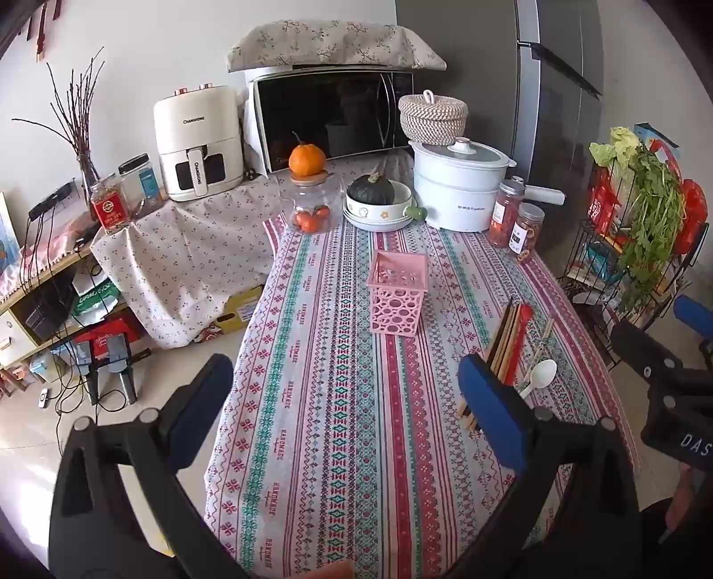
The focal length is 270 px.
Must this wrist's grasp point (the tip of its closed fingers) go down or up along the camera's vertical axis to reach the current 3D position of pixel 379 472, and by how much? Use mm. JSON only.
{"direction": "down", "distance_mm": 177}

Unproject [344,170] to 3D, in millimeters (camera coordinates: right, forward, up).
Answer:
(1, 759, 321)

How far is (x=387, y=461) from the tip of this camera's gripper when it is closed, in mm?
215

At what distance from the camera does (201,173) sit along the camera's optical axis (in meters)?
0.54

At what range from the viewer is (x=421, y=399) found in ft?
1.03

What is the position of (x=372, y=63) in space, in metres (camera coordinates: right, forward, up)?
(0.073, 0.537, 0.556)

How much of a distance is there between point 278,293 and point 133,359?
0.61 metres

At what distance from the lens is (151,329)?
686 millimetres

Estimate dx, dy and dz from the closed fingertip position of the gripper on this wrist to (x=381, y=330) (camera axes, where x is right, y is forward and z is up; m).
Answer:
(0.055, 0.265, -0.039)

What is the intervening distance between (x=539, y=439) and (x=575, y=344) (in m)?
0.43

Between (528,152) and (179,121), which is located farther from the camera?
(528,152)

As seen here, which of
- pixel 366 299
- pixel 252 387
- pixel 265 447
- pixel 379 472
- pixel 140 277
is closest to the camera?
pixel 379 472

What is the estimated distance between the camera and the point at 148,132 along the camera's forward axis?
626 millimetres

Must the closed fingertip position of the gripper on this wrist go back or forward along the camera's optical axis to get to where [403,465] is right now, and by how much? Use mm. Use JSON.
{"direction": "forward", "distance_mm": 119}

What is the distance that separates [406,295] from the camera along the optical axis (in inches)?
13.40

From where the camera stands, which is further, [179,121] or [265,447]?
[179,121]

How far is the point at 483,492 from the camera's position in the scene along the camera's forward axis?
0.20 meters

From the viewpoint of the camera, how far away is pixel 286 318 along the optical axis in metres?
0.43

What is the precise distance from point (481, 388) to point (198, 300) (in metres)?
0.74

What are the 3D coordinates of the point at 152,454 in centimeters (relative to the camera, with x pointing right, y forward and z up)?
(-5.1, 4.8, -4.6)

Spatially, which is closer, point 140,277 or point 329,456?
point 329,456

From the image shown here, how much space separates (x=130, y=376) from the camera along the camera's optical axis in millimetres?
614

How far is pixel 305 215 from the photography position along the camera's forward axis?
0.61 m

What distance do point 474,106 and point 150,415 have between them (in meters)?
0.96

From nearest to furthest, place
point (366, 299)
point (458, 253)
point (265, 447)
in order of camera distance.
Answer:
1. point (265, 447)
2. point (366, 299)
3. point (458, 253)

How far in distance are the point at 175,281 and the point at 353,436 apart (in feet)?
2.10

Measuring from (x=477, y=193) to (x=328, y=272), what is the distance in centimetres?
35.2
